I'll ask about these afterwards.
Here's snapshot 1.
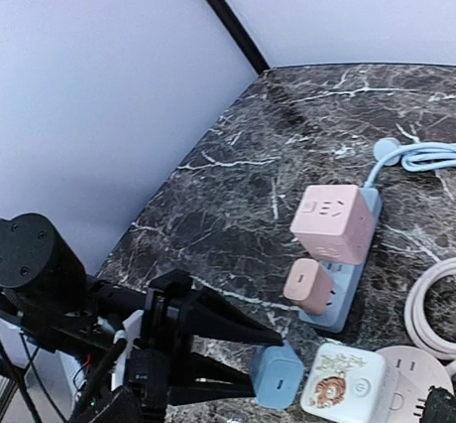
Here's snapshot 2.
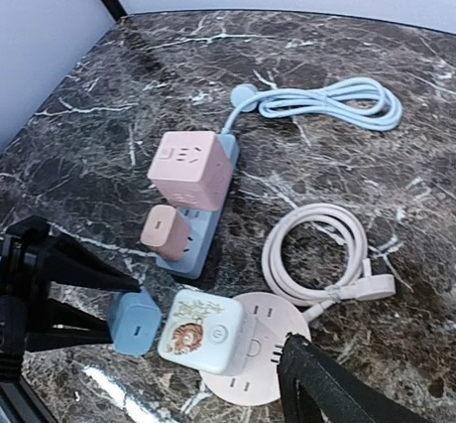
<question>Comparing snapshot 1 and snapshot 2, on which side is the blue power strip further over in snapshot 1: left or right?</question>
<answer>Right</answer>
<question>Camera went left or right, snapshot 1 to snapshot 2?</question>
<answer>Right</answer>
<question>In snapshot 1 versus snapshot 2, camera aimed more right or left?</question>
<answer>Left</answer>
